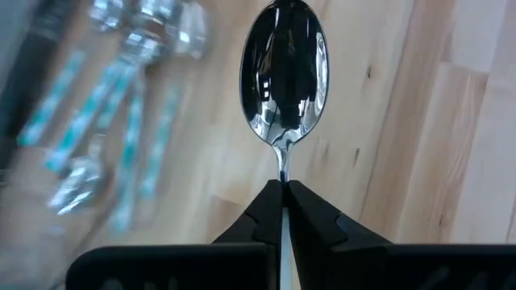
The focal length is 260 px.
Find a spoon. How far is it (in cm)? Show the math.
Pixel: (284, 68)
Edge pixels: (241, 94), (326, 94)
Apparent size = 326 - 241 = 85 px
Physical size ≈ 3.3 cm
Distance = focal length · physical size / apparent size = 260 · 3.3 / 85 = 10.1 cm
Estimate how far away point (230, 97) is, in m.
0.241
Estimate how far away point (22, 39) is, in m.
0.245
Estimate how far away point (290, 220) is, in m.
0.093
